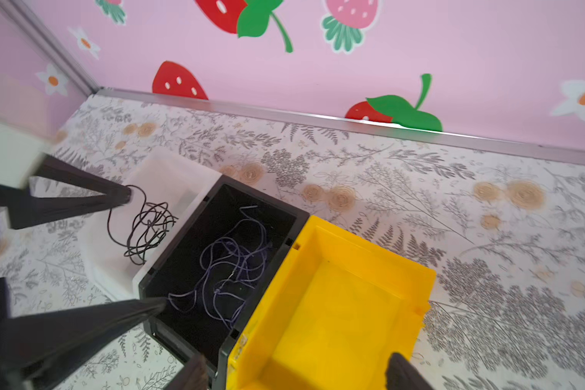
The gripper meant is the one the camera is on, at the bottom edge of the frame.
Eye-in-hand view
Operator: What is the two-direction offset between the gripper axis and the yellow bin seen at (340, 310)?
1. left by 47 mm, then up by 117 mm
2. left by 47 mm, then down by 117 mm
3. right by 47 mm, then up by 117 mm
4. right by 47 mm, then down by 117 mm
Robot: 4
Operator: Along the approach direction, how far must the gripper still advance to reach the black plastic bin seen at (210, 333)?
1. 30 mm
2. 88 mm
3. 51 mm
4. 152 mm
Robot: 4
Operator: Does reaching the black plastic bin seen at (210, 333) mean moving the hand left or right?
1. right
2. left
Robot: 2
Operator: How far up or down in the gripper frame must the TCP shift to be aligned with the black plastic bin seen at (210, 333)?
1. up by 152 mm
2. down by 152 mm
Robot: 2
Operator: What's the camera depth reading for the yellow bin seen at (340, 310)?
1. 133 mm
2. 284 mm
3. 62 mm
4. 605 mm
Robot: 2
